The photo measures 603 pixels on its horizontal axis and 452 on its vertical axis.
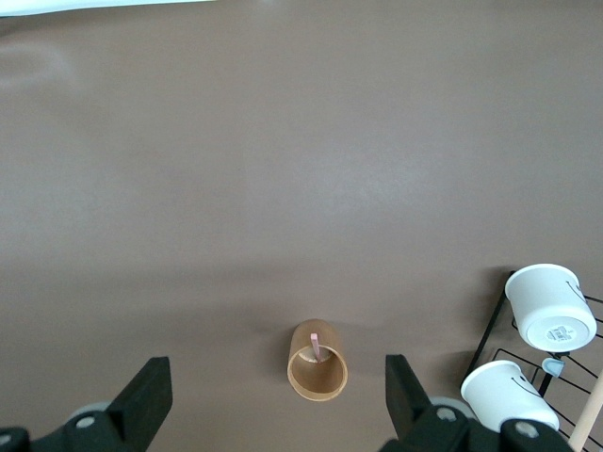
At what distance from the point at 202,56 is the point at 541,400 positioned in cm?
71.6

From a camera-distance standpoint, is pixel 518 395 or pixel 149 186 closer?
pixel 518 395

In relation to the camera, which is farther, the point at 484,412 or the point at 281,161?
the point at 281,161

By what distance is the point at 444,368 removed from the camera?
0.623 meters

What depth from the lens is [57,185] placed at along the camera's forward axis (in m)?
0.616

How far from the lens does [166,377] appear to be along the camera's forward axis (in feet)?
0.480

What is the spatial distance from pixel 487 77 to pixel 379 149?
8.48 inches

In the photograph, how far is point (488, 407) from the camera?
0.492 m

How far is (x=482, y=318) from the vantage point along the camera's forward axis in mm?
619

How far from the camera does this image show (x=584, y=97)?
601 millimetres

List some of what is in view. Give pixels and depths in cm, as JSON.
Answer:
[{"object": "chopstick", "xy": [316, 342], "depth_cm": 50.2}, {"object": "wooden cup", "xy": [317, 374], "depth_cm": 55.8}]

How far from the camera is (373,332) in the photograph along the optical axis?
622 mm

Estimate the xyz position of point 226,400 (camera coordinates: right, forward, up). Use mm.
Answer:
(-134, 628, -300)

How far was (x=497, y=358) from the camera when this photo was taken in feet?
2.023

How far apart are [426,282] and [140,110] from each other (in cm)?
56.3

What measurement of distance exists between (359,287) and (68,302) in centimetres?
50.2

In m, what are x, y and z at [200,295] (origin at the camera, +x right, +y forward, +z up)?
(-0.177, 0.622, -0.116)
